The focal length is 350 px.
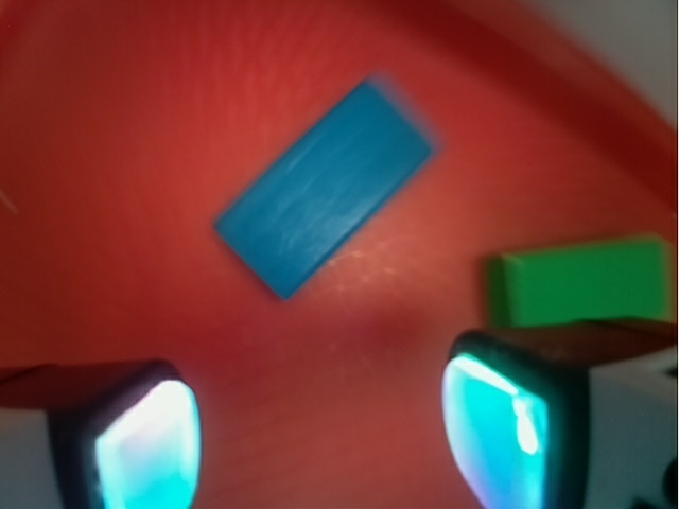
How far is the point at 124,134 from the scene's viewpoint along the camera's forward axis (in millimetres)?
110

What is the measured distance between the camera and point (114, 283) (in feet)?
0.357

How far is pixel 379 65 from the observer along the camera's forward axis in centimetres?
11.6

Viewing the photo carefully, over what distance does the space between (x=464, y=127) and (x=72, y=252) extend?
13.6 cm

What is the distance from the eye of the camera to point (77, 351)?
4.21 inches

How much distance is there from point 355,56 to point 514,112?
0.058 m

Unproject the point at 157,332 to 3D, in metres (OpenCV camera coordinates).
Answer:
(-0.052, 0.023, 0.109)

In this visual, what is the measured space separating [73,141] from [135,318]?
0.061m

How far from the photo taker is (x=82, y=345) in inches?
4.22

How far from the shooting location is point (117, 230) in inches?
4.30

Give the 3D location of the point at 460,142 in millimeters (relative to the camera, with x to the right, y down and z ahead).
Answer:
(47, -40, 117)

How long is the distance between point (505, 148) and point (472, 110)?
1.7 centimetres

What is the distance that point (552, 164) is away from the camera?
118 mm

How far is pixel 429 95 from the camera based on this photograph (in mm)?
116

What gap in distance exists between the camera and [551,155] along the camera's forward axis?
11.8 cm

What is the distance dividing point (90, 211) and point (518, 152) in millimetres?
144

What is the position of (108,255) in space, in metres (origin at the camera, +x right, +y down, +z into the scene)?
(-0.068, -0.001, 0.109)

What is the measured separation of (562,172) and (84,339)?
17.1cm
